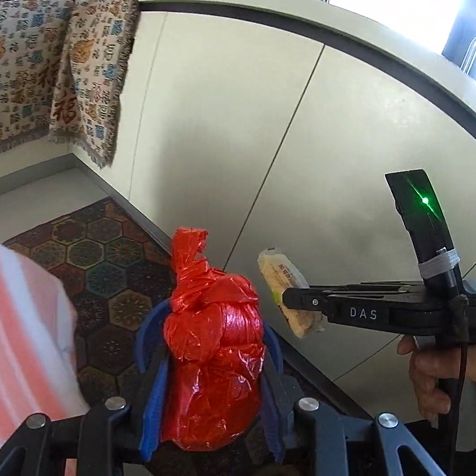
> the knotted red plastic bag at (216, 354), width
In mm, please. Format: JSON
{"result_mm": 44}
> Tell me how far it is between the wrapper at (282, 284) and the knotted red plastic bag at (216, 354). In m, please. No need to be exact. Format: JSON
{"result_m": 0.12}
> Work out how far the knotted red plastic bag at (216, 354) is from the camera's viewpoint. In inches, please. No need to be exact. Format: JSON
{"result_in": 4}
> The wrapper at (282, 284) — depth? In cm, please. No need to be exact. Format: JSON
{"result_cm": 21}
